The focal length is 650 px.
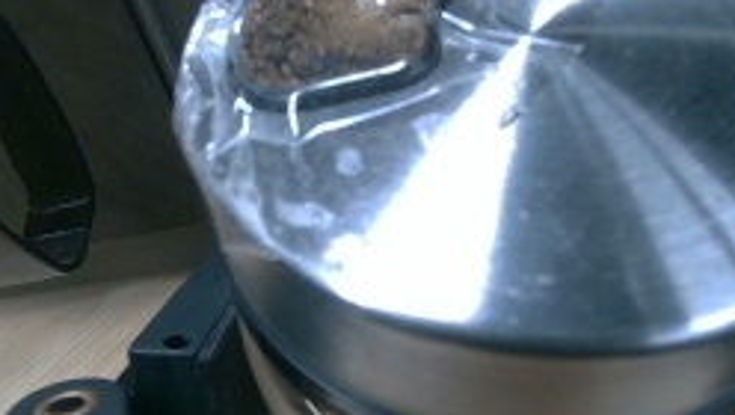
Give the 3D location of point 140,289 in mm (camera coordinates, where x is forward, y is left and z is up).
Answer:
(156, 53, -19)

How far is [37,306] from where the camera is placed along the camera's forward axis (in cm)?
15.7

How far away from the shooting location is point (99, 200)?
12.5 cm

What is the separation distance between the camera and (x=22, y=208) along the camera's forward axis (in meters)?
0.120

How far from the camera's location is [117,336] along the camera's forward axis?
0.147 metres

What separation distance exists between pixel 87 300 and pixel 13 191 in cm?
4.8

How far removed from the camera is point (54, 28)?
0.325 feet

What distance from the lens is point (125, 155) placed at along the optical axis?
0.117 m

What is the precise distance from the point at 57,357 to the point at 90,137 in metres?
0.058

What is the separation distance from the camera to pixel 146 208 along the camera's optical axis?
128 millimetres

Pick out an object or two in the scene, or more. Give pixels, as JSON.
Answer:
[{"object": "shiny metal lid", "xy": [614, 128]}]

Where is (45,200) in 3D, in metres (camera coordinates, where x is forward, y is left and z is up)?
(0.119, 0.057, 0.001)

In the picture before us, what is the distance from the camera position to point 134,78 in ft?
0.345

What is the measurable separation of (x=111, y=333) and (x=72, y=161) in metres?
0.048
